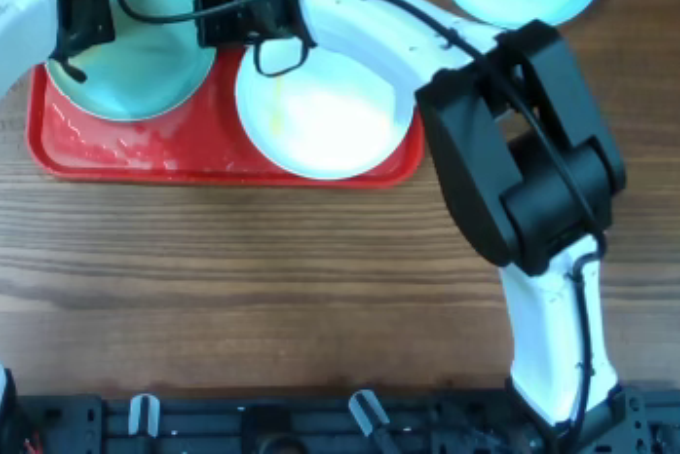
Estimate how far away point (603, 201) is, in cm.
54.1
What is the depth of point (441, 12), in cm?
58.7
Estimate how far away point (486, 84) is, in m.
0.546
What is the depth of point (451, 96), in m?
0.512
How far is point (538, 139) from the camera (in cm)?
54.4
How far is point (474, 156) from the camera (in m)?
0.514
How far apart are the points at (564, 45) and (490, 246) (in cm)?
12.9
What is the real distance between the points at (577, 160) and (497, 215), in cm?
6.1
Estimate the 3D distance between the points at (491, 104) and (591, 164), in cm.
6.8
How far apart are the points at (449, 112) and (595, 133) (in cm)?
9.5
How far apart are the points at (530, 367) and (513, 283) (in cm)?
10.5
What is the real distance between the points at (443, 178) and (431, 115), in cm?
5.7
